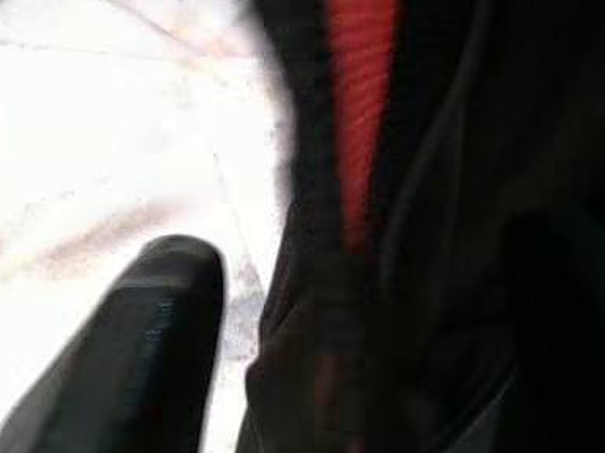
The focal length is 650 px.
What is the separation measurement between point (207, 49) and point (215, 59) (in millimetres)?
24

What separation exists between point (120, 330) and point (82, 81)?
0.995 m

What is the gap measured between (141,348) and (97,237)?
0.812m

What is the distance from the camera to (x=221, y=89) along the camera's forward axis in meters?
1.036

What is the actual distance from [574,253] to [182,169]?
882mm

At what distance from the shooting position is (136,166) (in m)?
0.917

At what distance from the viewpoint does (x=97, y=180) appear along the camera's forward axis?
2.919 feet

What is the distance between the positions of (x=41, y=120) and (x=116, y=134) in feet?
0.346

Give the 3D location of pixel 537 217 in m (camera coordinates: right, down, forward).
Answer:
(0.032, -0.001, 0.087)

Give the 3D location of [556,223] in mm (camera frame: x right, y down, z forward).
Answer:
(34, 0, 84)

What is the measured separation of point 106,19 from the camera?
3.512 ft

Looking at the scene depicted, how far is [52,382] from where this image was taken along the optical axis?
0.066 meters

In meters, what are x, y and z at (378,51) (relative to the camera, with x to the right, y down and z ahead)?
(0.008, -0.018, 0.064)

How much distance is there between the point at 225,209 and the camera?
90.9cm

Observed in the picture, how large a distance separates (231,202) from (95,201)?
0.606ft

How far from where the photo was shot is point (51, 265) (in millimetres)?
808

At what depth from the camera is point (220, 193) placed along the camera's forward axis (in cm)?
92.3

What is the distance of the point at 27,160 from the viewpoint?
2.904ft
